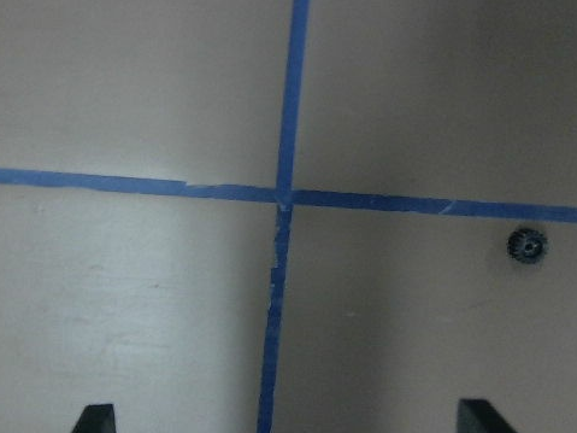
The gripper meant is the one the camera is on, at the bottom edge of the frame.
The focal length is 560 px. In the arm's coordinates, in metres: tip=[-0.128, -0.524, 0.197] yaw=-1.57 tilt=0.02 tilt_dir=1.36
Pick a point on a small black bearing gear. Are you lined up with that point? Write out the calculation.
Small black bearing gear: at (527, 246)
Going straight down, the gripper lands at: (267, 267)
Gap right in the image ≈ 0.164 m
Gap up in the image ≈ 0.011 m
Image right, in the arm's axes = (cos(yaw), sin(yaw)) = (cos(-1.57), sin(-1.57)) = (0.001, -1.000)
Image up, in the arm's axes = (-sin(yaw), cos(yaw)) = (1.000, 0.001)
Move = gap right × image right + gap up × image up = 0.164 × (0.001, -1.000) + 0.011 × (1.000, 0.001) = (0.011, -0.164) m
Goal = tip + move = (-0.128, -0.524) + (0.011, -0.164) = (-0.117, -0.688) m
Distance to move = √(0.011² + (-0.164)²) = 0.164 m
Lined up (within 0.02 m)? 0.164 ≥ 0.02, so no
